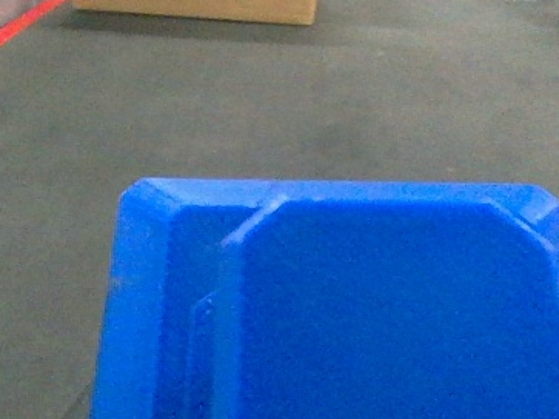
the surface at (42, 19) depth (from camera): 1118 millimetres
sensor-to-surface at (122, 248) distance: 70 millimetres
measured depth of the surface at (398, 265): 66 millimetres
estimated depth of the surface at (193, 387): 68 millimetres
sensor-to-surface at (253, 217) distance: 67 millimetres
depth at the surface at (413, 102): 858 millimetres
